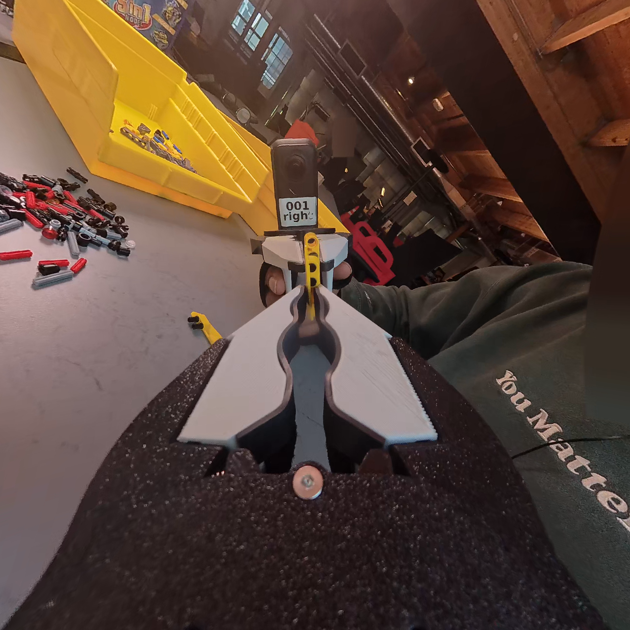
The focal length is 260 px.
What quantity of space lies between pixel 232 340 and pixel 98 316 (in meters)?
0.148

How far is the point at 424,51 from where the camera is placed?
303.1 centimetres

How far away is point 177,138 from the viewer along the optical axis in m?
0.476

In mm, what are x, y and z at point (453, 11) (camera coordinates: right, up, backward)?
(1457, 3184, -2777)

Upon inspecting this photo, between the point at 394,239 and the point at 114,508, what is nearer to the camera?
the point at 114,508

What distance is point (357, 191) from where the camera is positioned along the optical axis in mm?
4394

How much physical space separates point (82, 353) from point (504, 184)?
6.465 meters

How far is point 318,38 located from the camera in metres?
4.052

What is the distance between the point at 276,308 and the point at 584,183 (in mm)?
5023

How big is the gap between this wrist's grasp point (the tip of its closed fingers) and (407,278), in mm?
1185

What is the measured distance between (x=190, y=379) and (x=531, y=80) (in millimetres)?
4502

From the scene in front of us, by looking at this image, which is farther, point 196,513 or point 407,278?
point 407,278

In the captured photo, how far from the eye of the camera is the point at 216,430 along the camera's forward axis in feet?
0.215

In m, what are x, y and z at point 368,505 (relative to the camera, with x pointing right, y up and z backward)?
(0.010, -0.035, -0.049)

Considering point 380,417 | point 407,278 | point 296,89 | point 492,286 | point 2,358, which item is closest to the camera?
point 380,417

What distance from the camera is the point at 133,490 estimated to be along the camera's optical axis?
0.054m

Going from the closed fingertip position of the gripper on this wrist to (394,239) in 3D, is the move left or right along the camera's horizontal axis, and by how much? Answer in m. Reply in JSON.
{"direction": "right", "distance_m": 1.415}

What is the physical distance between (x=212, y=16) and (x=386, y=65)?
2.784m

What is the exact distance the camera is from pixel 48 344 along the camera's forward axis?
0.151 m

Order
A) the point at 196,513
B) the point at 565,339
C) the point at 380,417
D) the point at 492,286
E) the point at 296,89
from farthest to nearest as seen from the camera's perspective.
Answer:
1. the point at 296,89
2. the point at 492,286
3. the point at 565,339
4. the point at 380,417
5. the point at 196,513

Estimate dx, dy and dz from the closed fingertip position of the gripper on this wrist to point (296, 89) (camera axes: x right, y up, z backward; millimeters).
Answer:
(-317, 3782, -4289)

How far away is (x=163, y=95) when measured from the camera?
1.543 ft

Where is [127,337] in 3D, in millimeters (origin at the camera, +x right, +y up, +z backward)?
(-133, -16, -187)

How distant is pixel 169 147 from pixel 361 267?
0.803 m

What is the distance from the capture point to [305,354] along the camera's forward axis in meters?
0.337

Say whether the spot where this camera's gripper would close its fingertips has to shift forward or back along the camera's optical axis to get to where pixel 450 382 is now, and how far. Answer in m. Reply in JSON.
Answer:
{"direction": "forward", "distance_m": 0.143}

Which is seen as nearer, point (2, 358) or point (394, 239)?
point (2, 358)
